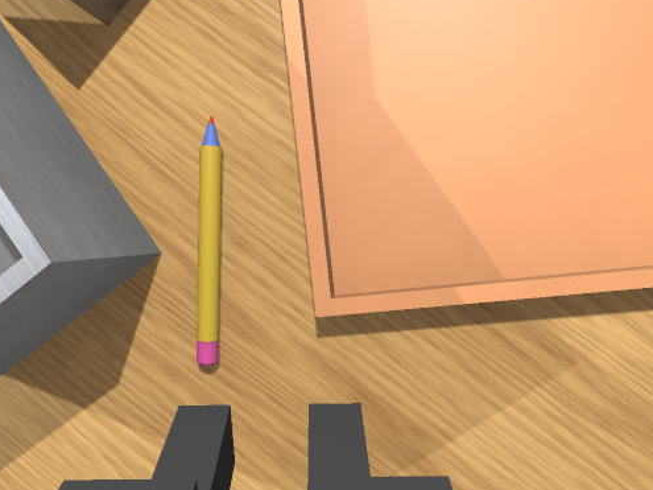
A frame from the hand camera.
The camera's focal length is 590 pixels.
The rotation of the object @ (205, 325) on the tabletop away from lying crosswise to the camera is 88°.
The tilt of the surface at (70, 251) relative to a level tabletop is 90°.
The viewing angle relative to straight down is 8°.
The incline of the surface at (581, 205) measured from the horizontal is 0°.
